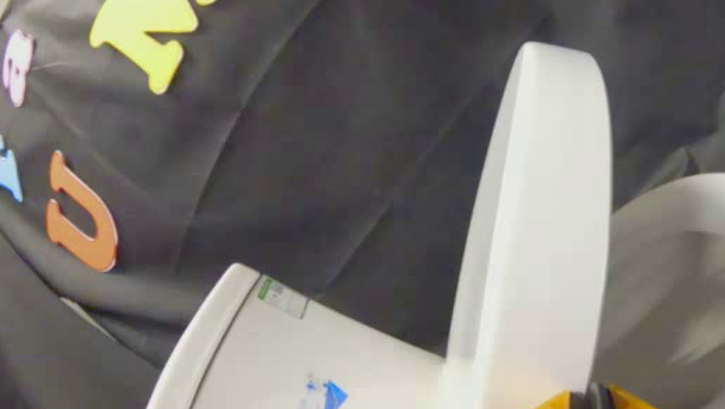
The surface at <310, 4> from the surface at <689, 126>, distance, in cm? About 83.1cm.
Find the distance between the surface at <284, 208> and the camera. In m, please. Looks like 1.046m.
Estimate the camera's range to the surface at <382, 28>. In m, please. The camera is 0.807m from the surface at <382, 28>.
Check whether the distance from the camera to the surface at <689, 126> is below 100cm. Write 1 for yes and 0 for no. 1
